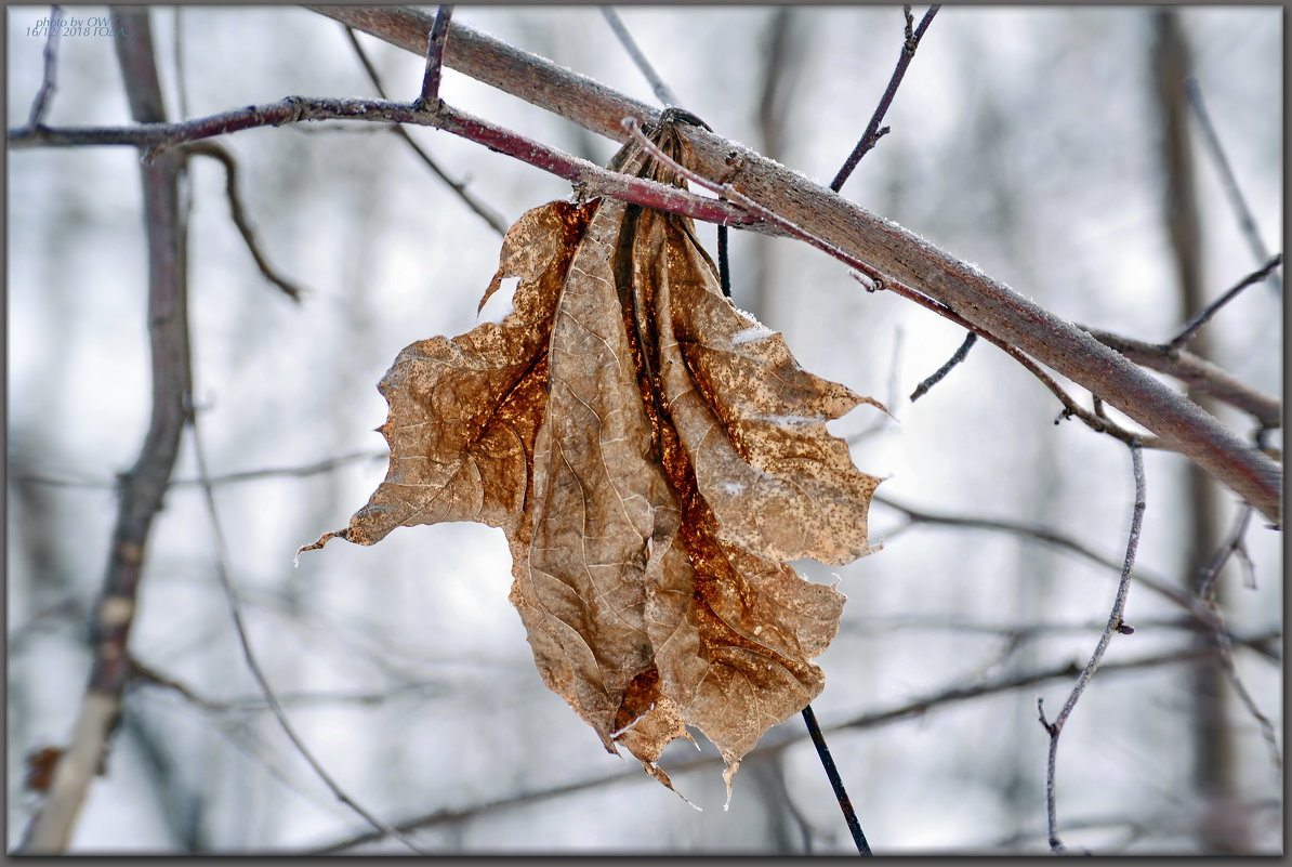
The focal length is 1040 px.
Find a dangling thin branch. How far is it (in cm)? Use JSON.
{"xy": [1098, 648], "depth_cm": 21.3}
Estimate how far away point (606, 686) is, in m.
0.220
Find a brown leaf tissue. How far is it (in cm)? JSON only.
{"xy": [636, 474], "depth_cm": 21.6}
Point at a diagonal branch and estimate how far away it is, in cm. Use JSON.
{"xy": [793, 739], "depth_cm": 40.8}
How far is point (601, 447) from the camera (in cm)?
21.9
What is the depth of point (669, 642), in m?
0.213
